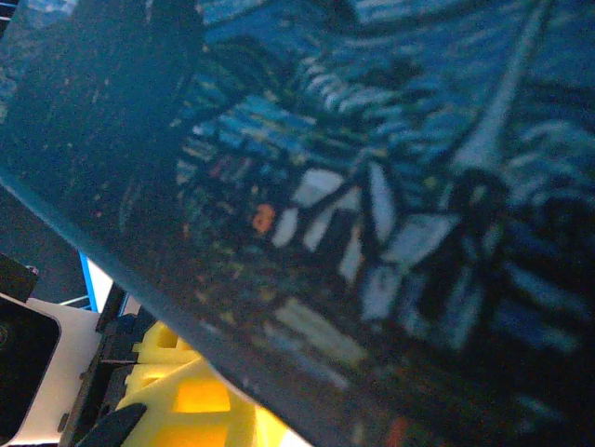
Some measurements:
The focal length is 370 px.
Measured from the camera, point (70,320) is 5.7 inches away.
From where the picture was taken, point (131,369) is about 5.4 inches away.
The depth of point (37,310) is 5.1 inches.
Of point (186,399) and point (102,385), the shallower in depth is point (186,399).
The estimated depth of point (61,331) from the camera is 5.5 inches.
